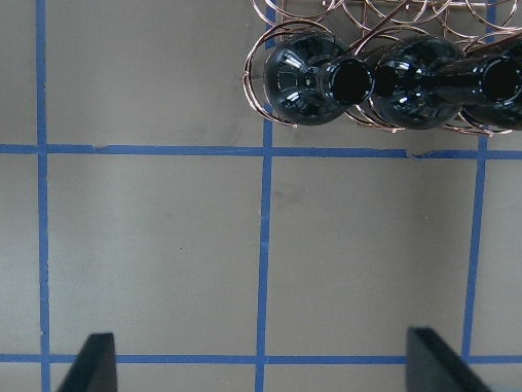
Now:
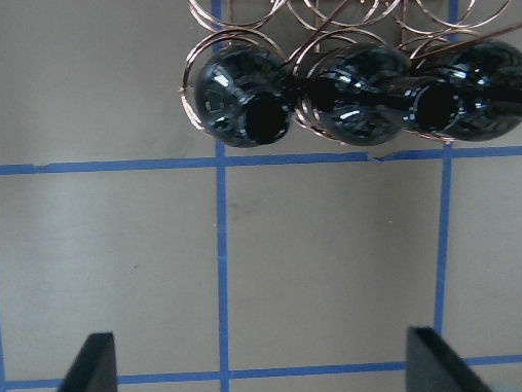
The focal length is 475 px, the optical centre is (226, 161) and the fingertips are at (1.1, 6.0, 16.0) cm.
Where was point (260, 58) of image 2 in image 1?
[327, 42]
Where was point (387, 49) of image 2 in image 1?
[442, 40]
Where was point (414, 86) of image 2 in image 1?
[481, 63]
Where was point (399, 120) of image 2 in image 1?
[463, 97]
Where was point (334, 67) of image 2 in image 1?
[392, 56]
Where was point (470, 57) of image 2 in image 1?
[517, 52]
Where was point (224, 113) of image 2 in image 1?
[297, 89]
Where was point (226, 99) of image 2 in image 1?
[300, 76]
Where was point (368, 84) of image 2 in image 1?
[428, 70]
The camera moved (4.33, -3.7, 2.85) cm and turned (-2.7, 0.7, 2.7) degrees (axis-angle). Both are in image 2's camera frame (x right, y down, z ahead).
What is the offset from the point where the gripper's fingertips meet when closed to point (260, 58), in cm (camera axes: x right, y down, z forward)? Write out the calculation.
In image 1: (327, 42)
Lens distortion: small
With the camera's turn undone = (327, 42) rotated by (2.7, -0.7, -2.7) degrees = (316, 14)
Parallax in x = 316 - 260 = 56 px
Pixels from centre = 316 - 226 = 90 px
Depth = (focal length · move right - pixels from centre · move ahead) / parallax = (475 · 4.33 - 90 · 2.85) / 56 = (2056.75 - 256.5) / 56 = 1800.25 / 56 = 32.1 cm
Right of the camera = (x - centre x) · depth / focal length = (260 - 226) · 32.1 / 475 = 2.3 cm
Down from the camera = (y - centre y) · depth / focal length = (58 - 161) · 32.1 / 475 = -7.0 cm
Offset = (right, down, depth) - fingertips = (2.3, -7.0, 32.1) - (1.1, 6.0, 16.0) = (1.2, -13.0, 16.1) cm
Between the fingers? no
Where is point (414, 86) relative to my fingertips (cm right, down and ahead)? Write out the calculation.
In image 1: (481, 63)
Lens distortion: small
With the camera's turn undone = (481, 63) rotated by (2.7, -0.7, -2.7) degrees = (471, 28)
Parallax in y = 28 - 86 = -58 px
Pixels from centre = 28 - 161 = -133 px
Depth = (focal length · move down - pixels from centre · move ahead) / parallax = (475 · (-3.7) - (-133) · 2.85) / (-58) = (-1757.5 - (-379.05)) / (-58) = -1378.45 / (-58) = 23.8 cm
Right of the camera = (x - centre x) · depth / focal length = (414 - 226) · 23.8 / 475 = 9.4 cm
Down from the camera = (y - centre y) · depth / focal length = (86 - 161) · 23.8 / 475 = -3.8 cm
Offset = (right, down, depth) - fingertips = (9.4, -3.8, 23.8) - (1.1, 6.0, 16.0) = (8.3, -9.8, 7.8) cm
Between the fingers? no
